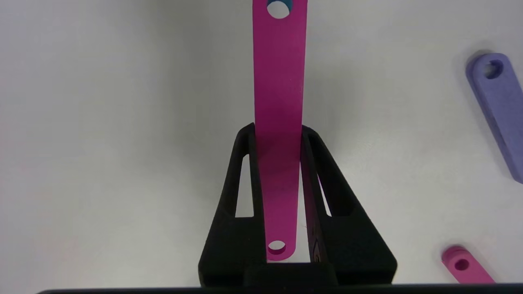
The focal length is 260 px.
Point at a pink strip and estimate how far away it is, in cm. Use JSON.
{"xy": [280, 81], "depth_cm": 10.7}
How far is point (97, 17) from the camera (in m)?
0.158
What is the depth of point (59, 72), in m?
0.168
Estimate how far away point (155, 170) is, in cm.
17.8
